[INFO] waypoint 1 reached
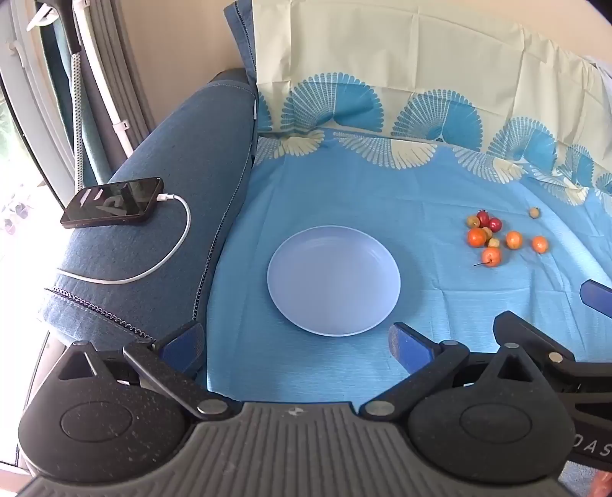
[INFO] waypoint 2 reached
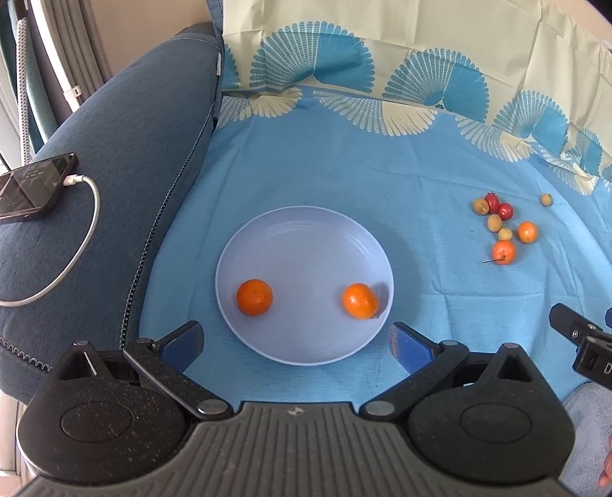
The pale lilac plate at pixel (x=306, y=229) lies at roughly 36.1 cm from the camera.
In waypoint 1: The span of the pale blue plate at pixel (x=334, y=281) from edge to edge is 20.1 cm.
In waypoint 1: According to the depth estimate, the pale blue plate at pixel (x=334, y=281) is 43.2 cm from the camera.
